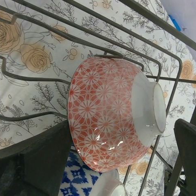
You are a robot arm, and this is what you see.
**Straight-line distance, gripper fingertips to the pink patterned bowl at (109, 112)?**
0.022 m

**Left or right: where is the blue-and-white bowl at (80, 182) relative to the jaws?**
left

